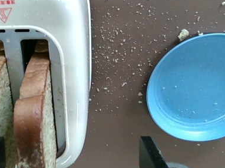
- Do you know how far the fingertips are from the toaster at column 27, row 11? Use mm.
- 110 millimetres
